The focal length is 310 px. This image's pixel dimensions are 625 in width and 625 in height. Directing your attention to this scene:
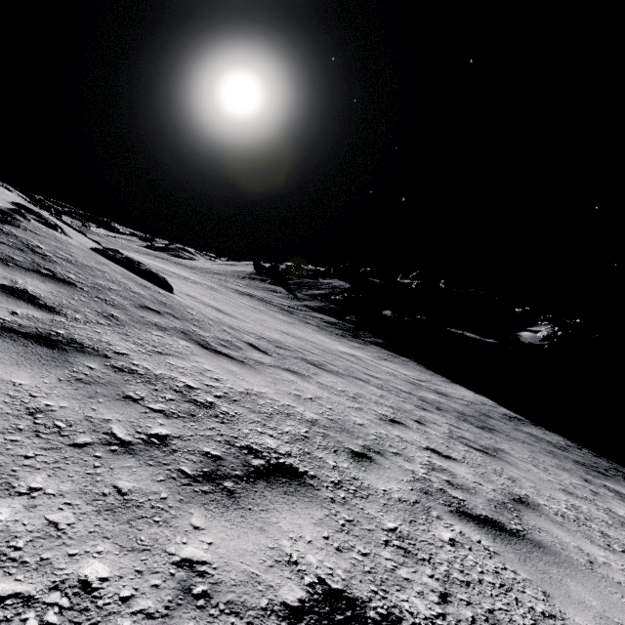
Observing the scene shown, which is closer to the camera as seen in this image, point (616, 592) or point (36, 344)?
point (36, 344)

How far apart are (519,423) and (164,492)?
20.4m

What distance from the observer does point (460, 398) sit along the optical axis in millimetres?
18031

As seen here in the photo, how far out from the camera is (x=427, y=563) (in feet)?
6.68

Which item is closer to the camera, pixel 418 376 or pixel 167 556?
pixel 167 556

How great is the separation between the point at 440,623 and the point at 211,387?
2.59 metres

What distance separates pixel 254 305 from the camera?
23.9m

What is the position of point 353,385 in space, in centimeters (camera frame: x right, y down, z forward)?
(106, 190, 815)

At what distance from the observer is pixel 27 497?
1277mm

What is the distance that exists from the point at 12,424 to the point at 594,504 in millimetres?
8989

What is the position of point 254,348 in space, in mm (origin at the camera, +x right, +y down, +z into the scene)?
(-1280, 786, 6887)

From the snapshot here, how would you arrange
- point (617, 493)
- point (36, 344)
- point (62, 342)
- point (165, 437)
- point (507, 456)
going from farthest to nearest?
point (617, 493)
point (507, 456)
point (62, 342)
point (36, 344)
point (165, 437)

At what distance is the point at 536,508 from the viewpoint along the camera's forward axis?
169 inches

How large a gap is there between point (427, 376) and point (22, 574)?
22.6 meters

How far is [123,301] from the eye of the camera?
16.3 ft

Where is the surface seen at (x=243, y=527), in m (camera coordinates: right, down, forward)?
(-0.36, 1.13, 1.65)

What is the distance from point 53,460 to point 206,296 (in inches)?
567

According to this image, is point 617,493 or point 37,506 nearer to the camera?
point 37,506

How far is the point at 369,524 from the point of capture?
7.21 feet

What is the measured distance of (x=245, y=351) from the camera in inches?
247

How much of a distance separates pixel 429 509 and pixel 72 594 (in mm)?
2733

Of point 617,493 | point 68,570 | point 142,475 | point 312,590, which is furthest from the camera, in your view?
point 617,493

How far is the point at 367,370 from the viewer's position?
44.8 feet
